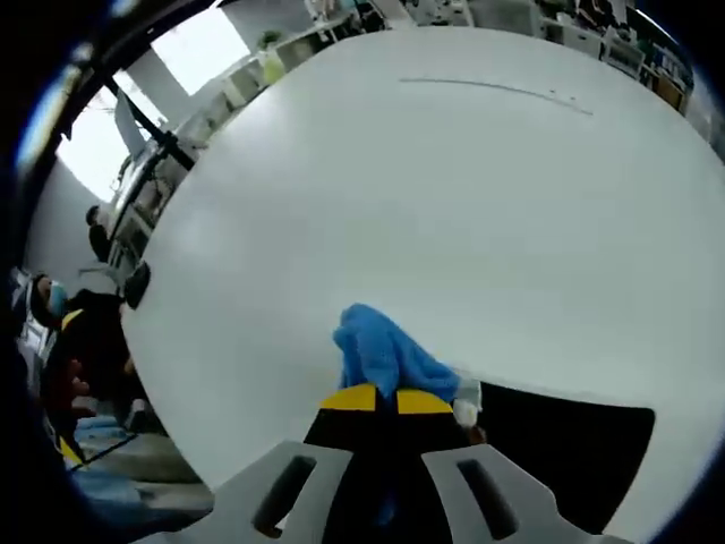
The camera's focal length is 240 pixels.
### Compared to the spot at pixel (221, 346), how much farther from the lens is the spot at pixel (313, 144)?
7.5cm.

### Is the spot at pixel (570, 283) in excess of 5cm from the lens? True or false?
True.

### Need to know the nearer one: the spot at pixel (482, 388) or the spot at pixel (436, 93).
The spot at pixel (482, 388).

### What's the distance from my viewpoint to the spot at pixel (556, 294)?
12.7cm.

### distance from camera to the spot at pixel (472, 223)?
16.3cm.

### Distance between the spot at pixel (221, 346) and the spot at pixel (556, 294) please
27.6cm.

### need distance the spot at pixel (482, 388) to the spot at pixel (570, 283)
9.6cm.

